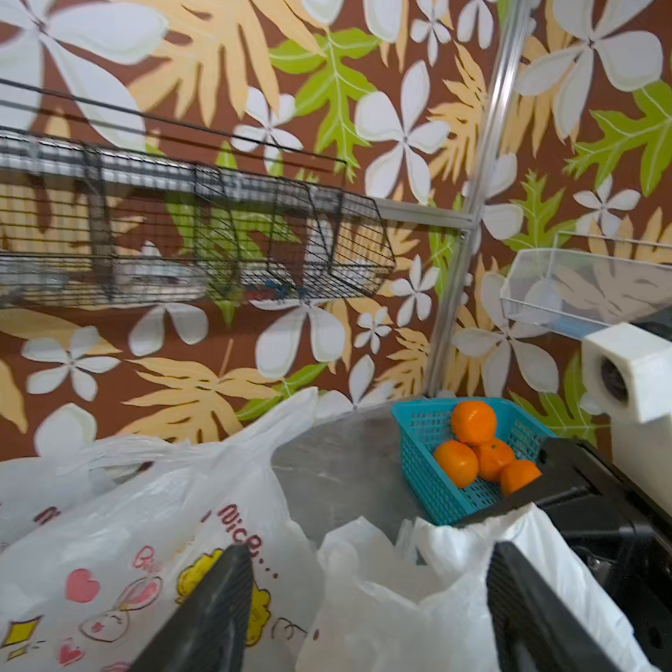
(1) From the fingertips, how far forward (along the gripper axis) is the plastic bag at <32, 632>?
Solution: Approximately 12.9 cm
(2) The plastic bag at <32, 632>: lateral and vertical shift needed to align the TCP?
Solution: 26.5 cm left, 25.6 cm down
